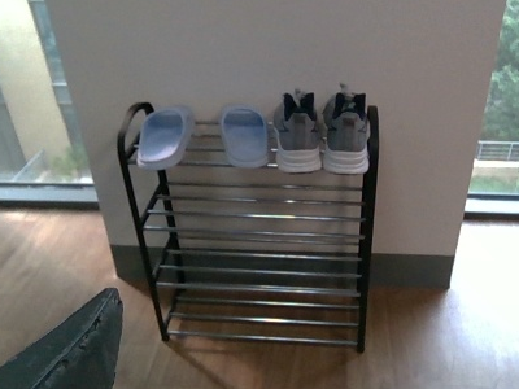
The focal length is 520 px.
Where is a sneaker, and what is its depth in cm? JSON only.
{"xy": [296, 119], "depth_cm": 93.9}
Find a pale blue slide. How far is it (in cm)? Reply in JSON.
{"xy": [244, 132], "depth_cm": 101.5}
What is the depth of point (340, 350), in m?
1.15
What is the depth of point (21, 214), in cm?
168.5
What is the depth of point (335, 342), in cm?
115.3
